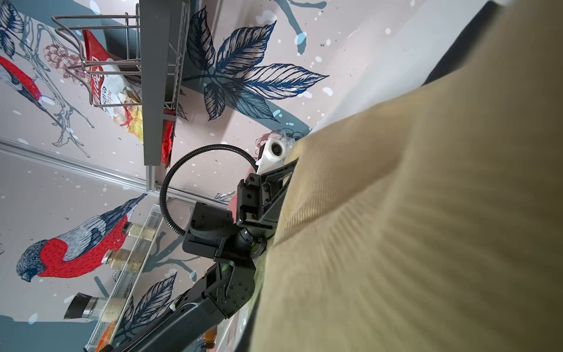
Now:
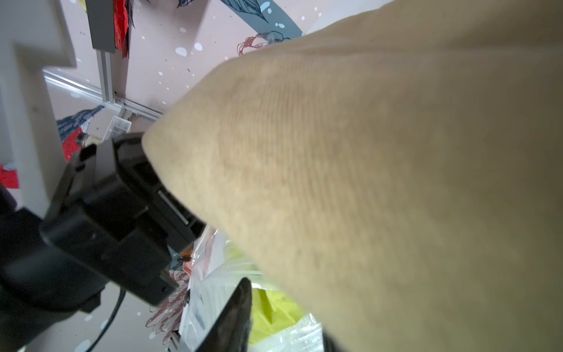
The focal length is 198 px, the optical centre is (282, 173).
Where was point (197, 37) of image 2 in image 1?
[223, 138]
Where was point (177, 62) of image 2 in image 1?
[207, 155]
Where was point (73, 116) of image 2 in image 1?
[122, 206]
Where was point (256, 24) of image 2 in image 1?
[270, 125]
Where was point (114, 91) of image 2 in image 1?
[155, 181]
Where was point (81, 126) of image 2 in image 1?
[127, 214]
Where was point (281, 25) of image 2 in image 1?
[291, 124]
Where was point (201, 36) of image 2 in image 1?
[227, 136]
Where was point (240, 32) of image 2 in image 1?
[258, 131]
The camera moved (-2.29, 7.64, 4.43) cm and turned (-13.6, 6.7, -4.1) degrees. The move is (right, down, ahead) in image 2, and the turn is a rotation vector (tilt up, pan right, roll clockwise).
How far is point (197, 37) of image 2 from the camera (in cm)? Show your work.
Match in image 1: (223, 138)
Lens distortion: small, but non-square pixels can throw off triangulation
Estimated depth: about 56.7 cm
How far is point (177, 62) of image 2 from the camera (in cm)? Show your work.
Match in image 1: (207, 155)
Lens distortion: small, but non-square pixels can throw off triangulation
Estimated depth: about 63.7 cm
